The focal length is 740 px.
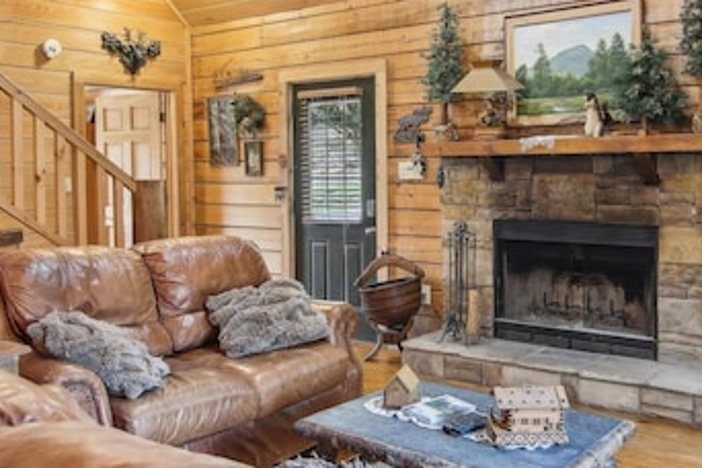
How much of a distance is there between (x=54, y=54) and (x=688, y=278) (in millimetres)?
4686

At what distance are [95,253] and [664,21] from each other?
10.4ft

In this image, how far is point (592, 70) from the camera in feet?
13.5

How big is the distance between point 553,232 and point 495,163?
0.58 m

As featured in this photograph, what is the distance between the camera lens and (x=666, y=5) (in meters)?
3.83

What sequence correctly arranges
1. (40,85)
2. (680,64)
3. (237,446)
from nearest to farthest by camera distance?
(237,446)
(680,64)
(40,85)

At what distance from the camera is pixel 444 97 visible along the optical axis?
4.69 m

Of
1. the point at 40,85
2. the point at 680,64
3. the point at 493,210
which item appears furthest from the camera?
the point at 40,85

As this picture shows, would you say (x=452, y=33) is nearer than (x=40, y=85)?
Yes

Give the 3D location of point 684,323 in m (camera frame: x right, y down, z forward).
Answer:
(1.83, 0.49, 3.90)

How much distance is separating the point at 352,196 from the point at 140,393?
2.89 meters

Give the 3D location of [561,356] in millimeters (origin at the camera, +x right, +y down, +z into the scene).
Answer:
(1229, 711, 4236)

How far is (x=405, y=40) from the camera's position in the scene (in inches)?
201

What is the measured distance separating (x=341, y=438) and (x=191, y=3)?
15.7 ft

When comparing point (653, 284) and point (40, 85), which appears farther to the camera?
point (40, 85)

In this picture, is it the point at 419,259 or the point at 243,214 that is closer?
the point at 419,259

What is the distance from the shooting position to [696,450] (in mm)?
3289

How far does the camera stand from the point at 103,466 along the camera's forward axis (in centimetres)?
84

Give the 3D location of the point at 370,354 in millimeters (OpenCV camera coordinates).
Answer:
(149, 821, 5182)

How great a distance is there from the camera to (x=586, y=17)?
4131 mm

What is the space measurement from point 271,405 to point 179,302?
77 cm

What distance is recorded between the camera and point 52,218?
18.9 feet

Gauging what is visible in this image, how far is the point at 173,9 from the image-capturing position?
21.3 ft
